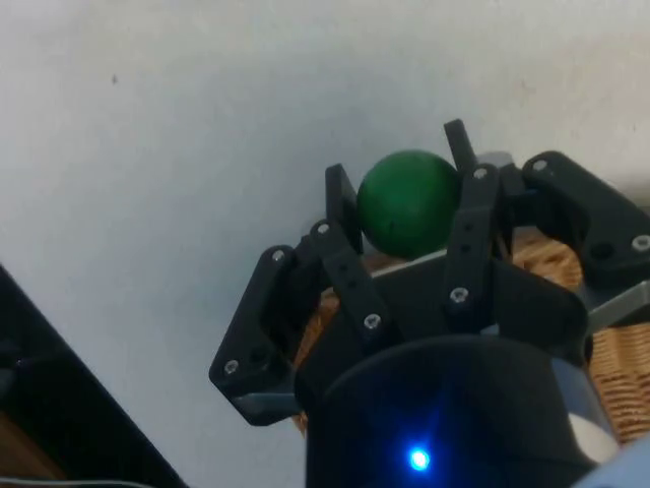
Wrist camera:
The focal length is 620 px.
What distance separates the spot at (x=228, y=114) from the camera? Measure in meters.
0.363
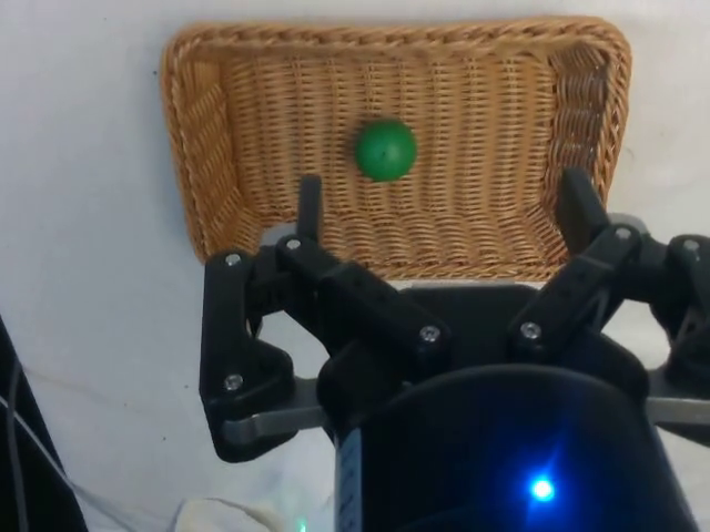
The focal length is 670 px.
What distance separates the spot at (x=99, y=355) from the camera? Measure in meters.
0.654
